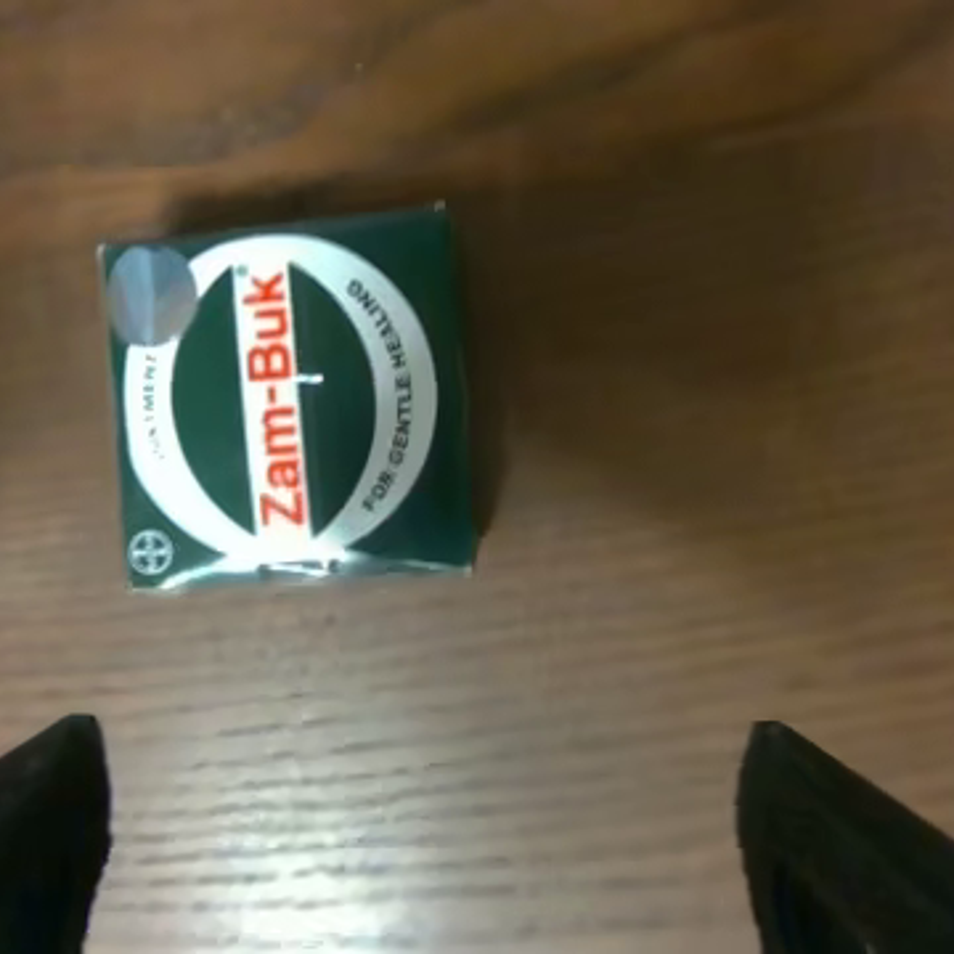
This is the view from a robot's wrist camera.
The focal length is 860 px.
How far away from the fingertips is the dark green box located at column 290, row 412?
Answer:
approx. 7.2 cm
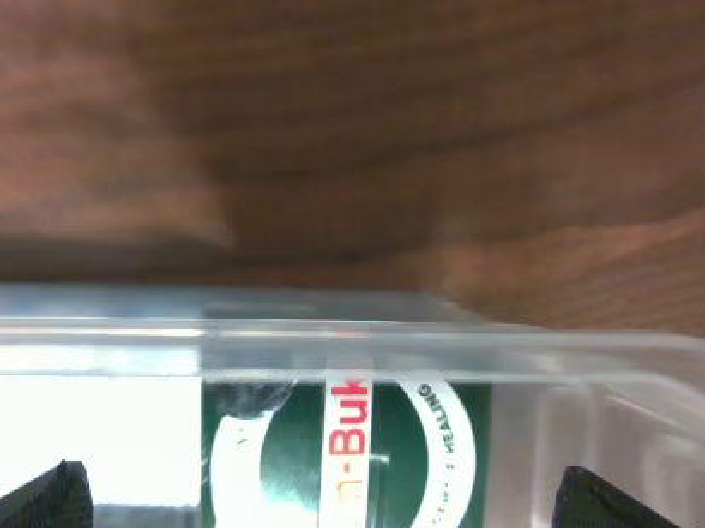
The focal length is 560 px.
How far away from the fingertips is the container located at column 642, row 405?
Answer:
approx. 14.6 cm
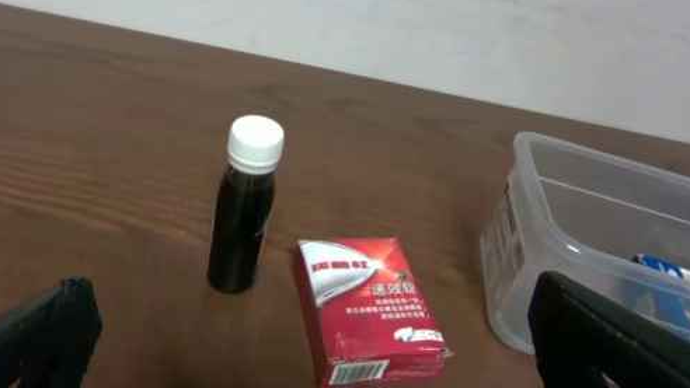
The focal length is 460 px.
How far away from the fingertips is the red carton located at column 376, row 339?
Answer:
approx. 16.7 cm
